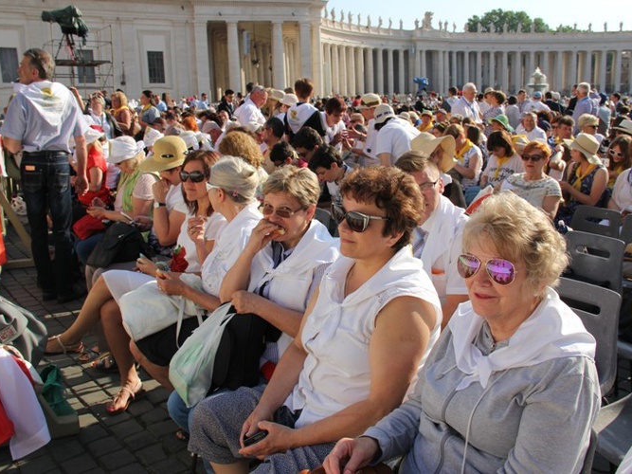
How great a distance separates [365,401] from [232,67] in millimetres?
37260

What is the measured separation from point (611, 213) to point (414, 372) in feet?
11.8

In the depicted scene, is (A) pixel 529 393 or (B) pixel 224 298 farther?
(B) pixel 224 298

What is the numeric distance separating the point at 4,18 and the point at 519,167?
104 ft

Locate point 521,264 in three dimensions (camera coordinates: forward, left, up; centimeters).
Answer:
(192, -70, -9)

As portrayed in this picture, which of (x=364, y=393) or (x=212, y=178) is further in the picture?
(x=212, y=178)

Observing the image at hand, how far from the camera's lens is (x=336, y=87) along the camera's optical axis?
181 ft

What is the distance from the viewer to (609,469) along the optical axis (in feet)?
10.5

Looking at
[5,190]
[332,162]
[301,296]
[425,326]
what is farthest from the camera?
[5,190]

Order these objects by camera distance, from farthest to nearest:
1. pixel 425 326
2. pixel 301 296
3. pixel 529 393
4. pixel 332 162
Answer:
pixel 332 162
pixel 301 296
pixel 425 326
pixel 529 393

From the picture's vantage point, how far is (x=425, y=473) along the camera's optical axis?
2099 mm

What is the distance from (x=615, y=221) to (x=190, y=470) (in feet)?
13.3

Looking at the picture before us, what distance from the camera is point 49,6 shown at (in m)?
31.0

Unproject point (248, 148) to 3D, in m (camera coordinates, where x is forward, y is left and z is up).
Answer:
(4.63, 0.55, 0.72)

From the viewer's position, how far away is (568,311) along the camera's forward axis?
1961mm

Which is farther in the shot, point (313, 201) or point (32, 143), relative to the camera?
point (32, 143)

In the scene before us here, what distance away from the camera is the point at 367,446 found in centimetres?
210

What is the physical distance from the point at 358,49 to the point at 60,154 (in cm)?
5565

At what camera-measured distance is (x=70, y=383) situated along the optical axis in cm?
435

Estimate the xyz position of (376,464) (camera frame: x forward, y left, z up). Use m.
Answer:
(2.14, -0.23, -0.86)

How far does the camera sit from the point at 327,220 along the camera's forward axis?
15.8ft

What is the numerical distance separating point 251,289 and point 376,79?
2472 inches

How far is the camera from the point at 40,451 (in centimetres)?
357
